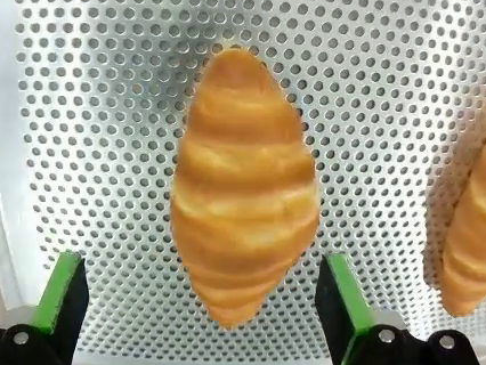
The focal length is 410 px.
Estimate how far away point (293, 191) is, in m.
0.167
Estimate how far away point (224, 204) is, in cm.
16.4
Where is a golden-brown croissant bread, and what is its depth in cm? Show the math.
Position in the image: (244, 201)
Edge pixels: (171, 196), (314, 176)
Apparent span = √((314 − 171)² + (196 − 176)²) = 144 px
Actual span ≈ 6.2 cm
Depth = focal length × actual span ÷ apparent span = 410 × 6.2 ÷ 144 = 17.7 cm
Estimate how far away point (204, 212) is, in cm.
16.6
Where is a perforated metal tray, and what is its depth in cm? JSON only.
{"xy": [397, 30], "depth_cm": 17.6}
